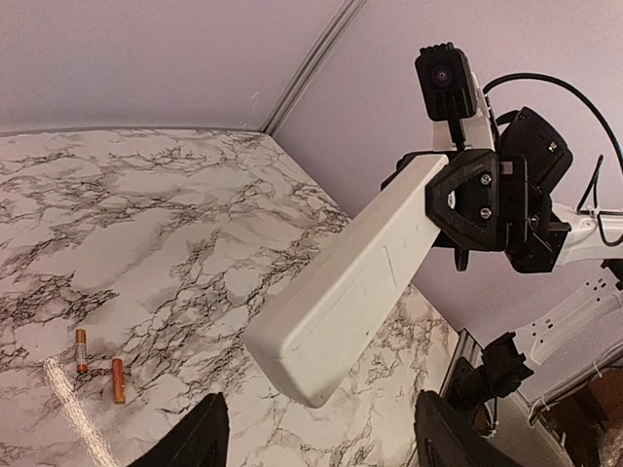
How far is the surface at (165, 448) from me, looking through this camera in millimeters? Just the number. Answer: 61
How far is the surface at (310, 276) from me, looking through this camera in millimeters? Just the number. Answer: 109
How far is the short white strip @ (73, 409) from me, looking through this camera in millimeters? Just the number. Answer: 204
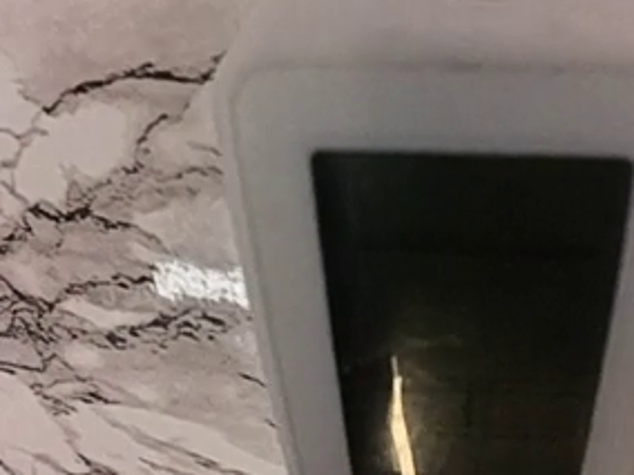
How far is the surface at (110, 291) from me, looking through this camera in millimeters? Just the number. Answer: 141
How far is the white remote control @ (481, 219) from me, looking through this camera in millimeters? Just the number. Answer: 55
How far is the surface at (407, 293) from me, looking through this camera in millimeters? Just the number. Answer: 61
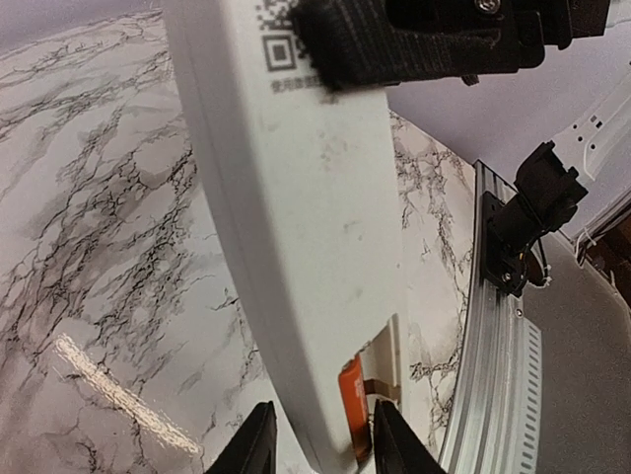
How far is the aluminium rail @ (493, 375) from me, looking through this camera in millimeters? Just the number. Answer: 279
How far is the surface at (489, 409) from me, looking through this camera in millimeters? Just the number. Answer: 253
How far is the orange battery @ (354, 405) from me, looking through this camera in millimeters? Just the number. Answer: 74
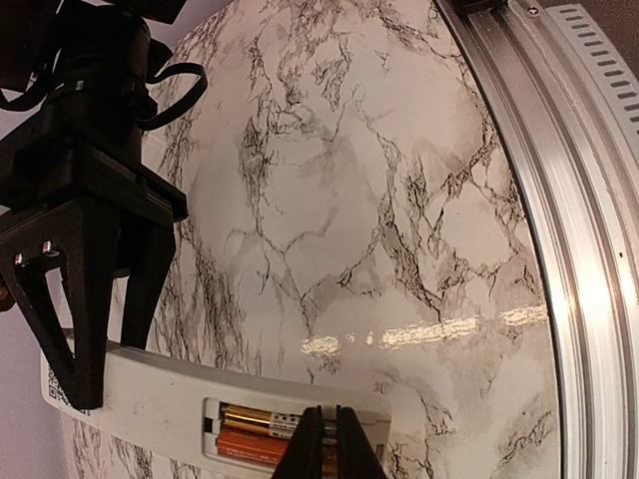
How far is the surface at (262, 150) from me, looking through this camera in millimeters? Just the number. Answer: 305
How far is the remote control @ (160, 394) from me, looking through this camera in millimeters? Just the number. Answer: 99
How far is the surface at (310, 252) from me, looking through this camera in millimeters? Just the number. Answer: 253
